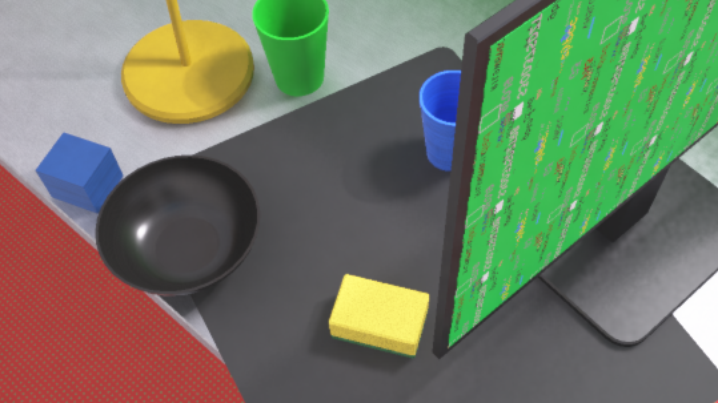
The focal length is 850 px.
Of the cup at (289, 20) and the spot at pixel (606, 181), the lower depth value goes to the spot at pixel (606, 181).
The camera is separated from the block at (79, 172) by 34.7 inches.
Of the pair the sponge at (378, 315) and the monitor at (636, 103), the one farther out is the sponge.
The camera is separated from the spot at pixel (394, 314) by 31.4 inches.
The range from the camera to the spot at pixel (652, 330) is 31.8 inches.
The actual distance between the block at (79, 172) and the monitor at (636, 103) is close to 22.4 inches.
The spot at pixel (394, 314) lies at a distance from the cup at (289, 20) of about 15.0 inches.
